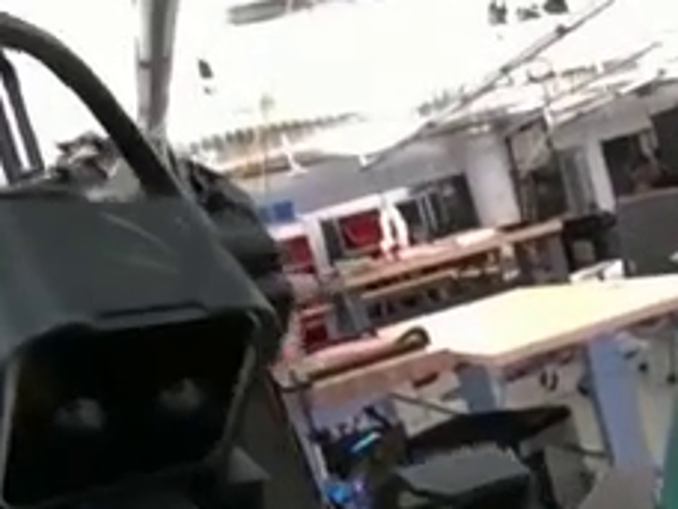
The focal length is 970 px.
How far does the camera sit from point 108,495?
0.188 metres

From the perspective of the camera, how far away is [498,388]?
2658mm

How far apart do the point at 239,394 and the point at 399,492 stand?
0.152ft

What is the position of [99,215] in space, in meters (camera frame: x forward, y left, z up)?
(0.186, 0.040, 0.006)

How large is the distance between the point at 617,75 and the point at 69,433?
5282 millimetres

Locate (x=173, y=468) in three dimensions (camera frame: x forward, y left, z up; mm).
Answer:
(195, 31, -41)

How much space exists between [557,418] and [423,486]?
235.5 cm

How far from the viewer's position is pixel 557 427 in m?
2.480

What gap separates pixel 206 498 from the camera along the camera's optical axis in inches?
7.81

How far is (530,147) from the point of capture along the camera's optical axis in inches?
205.39

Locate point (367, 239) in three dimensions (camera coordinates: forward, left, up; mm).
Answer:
(5128, -165, 73)

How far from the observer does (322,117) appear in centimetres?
530.9

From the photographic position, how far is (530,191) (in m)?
5.170

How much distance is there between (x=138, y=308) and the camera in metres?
0.170

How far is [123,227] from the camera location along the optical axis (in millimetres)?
186
